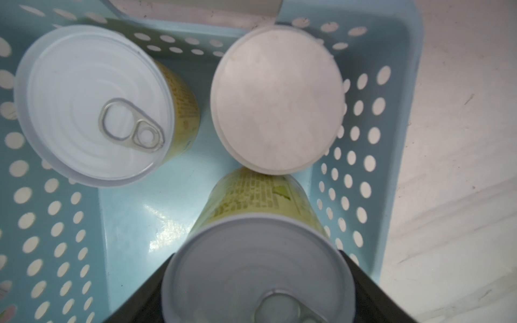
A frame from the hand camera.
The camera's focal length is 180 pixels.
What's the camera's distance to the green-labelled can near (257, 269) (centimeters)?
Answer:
The camera is 6.6 cm from the green-labelled can near (257, 269).
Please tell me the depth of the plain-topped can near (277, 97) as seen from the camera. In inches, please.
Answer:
The plain-topped can near (277, 97) sits about 3.3 in away.
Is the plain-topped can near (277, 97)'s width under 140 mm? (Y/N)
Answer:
Y.
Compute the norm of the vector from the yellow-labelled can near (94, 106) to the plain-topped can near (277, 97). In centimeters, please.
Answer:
9.3 cm or so.
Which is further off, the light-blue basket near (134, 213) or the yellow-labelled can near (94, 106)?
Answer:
The light-blue basket is further away.
